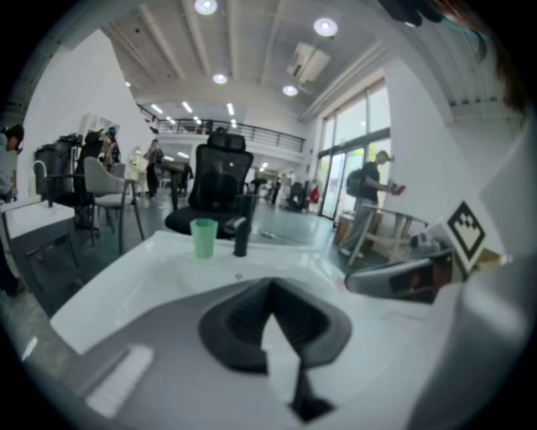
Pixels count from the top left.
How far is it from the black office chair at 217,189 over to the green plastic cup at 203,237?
79.6 cm.
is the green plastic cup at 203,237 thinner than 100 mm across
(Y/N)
Y.
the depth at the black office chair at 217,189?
98.9 cm.
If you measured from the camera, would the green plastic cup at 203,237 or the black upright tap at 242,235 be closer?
The green plastic cup.
